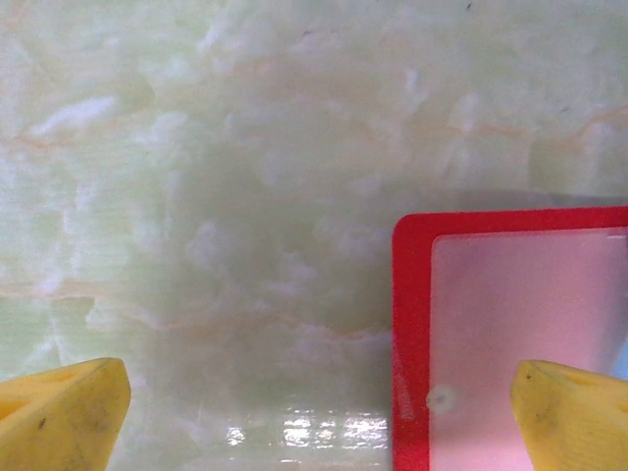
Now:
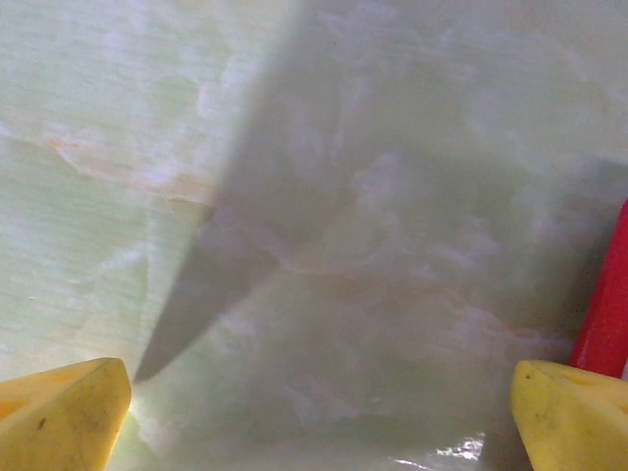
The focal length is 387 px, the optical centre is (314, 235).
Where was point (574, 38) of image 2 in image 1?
[329, 91]
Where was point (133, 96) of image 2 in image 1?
[20, 233]
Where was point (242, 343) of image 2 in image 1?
[138, 393]
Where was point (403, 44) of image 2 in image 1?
[197, 137]
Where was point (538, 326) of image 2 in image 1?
[365, 326]
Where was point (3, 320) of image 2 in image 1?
out of view
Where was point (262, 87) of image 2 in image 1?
[105, 201]
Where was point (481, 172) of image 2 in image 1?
[282, 216]
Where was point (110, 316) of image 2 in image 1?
hidden
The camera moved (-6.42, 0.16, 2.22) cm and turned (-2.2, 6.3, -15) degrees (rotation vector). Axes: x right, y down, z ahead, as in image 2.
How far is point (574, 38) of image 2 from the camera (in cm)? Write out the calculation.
In image 1: (329, 91)
Lens distortion: small
Corrected for the turn = (329, 91) rotated by (2.2, -6.3, 15) degrees = (326, 78)
Disparity in x = 326 - 574 = -248 px
Pixels from centre = 326 - 314 = 12 px
Depth = (focal length * move right - pixels from centre * move ahead) / disparity = (387 * (-6.42) - 12 * 2.22) / (-248) = (-2484.54 - 26.64) / (-248) = -2511.18 / (-248) = 10.1 cm
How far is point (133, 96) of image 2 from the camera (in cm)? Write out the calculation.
In image 1: (20, 233)
Lens distortion: small
Corrected for the turn = (20, 233) rotated by (2.2, -6.3, 15) degrees = (-41, 128)
Disparity in x = -41 - 133 = -174 px
Pixels from centre = -41 - 314 = -355 px
Depth = (focal length * move right - pixels from centre * move ahead) / disparity = (387 * (-6.42) - (-355) * 2.22) / (-174) = (-2484.54 - (-788.1)) / (-174) = -1696.44 / (-174) = 9.7 cm
